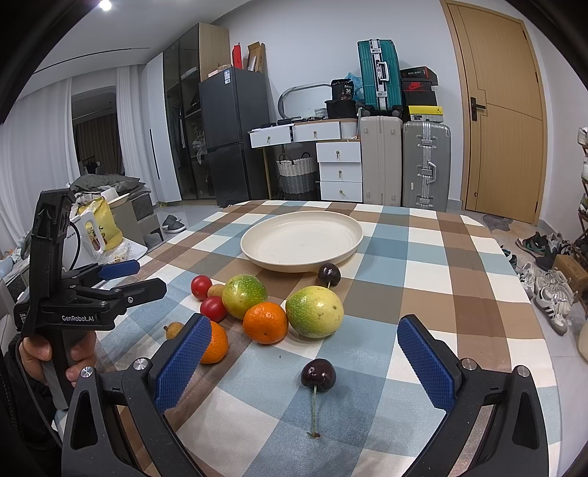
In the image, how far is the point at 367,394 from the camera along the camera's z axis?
16.8 centimetres

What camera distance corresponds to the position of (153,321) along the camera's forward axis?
10.41 inches

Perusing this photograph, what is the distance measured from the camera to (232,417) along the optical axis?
0.507 ft

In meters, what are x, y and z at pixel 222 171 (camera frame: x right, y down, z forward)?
(-0.964, -0.966, 2.408)

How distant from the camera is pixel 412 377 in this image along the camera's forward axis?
0.173 metres

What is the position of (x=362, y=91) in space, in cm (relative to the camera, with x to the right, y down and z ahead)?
(61.9, -175.7, 191.7)

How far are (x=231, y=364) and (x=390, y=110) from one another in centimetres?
251.5

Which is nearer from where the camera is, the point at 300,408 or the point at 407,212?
the point at 300,408

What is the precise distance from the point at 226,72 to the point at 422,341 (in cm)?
277.8

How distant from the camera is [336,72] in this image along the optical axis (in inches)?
74.01

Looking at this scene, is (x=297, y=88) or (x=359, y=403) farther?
(x=297, y=88)

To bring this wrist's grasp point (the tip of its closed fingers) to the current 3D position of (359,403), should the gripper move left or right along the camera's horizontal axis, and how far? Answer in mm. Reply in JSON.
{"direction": "right", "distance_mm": 47}

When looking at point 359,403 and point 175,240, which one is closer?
point 359,403

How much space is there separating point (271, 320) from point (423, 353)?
0.535 feet

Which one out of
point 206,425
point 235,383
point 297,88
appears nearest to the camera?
point 206,425

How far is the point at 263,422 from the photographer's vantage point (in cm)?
15.1

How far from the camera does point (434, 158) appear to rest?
5.011 feet

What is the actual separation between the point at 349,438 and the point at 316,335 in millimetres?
108

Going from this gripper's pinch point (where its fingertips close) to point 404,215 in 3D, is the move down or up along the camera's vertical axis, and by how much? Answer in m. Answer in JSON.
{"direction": "up", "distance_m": 0.131}

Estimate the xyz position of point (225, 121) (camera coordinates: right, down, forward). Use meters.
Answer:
(-0.871, -1.463, 2.063)

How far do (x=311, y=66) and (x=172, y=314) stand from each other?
279.6 cm

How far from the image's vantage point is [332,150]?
1914 millimetres

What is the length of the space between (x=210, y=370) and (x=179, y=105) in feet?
12.012

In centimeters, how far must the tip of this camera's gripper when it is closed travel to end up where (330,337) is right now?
12.2

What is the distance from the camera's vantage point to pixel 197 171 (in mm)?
2800

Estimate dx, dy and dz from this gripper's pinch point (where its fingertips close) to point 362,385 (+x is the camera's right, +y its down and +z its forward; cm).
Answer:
(5.2, 8.4, 4.8)

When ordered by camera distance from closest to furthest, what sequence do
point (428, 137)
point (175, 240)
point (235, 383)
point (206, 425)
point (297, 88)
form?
point (206, 425) < point (235, 383) < point (175, 240) < point (428, 137) < point (297, 88)
